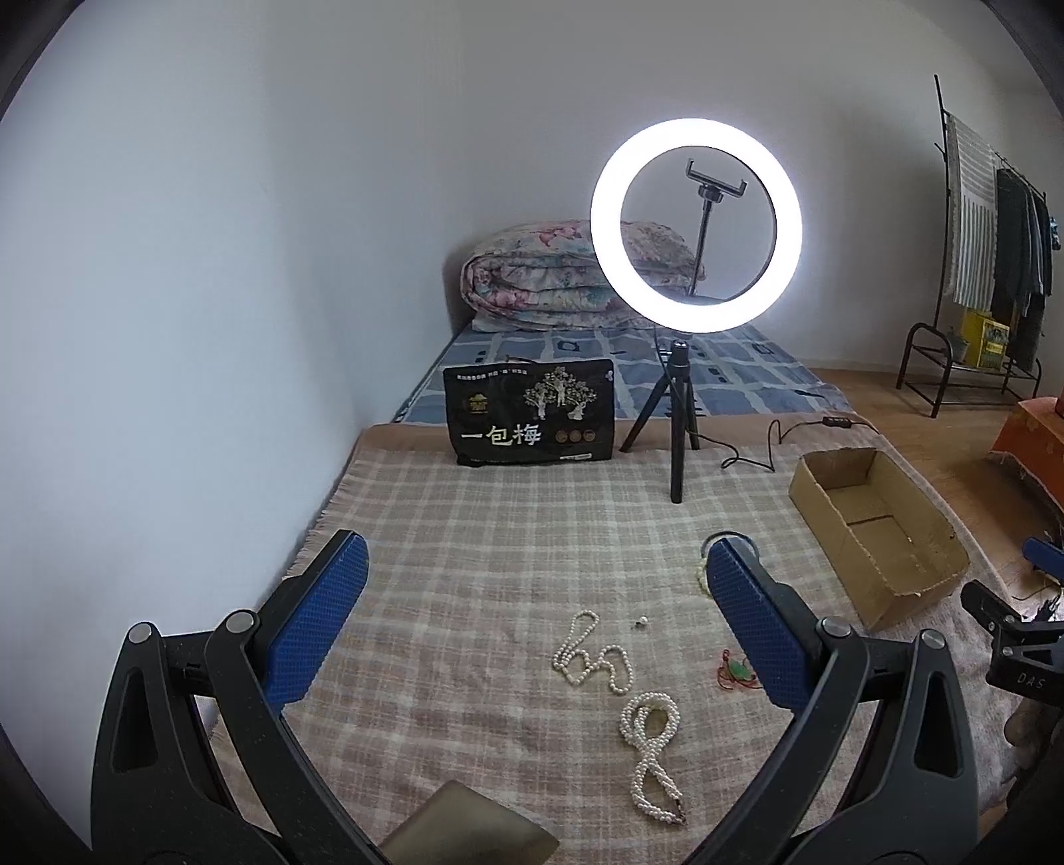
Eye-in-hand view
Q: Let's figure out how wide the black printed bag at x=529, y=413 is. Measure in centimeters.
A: approximately 14.9 cm
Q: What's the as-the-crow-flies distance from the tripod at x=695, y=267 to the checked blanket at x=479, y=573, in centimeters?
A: approximately 42.9 cm
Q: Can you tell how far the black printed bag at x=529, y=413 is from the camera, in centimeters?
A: approximately 57.8 cm
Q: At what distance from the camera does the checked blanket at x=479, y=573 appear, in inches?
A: approximately 16.6 in
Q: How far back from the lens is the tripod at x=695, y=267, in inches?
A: approximately 17.2 in
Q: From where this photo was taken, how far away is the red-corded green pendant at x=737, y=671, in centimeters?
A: approximately 28.4 cm
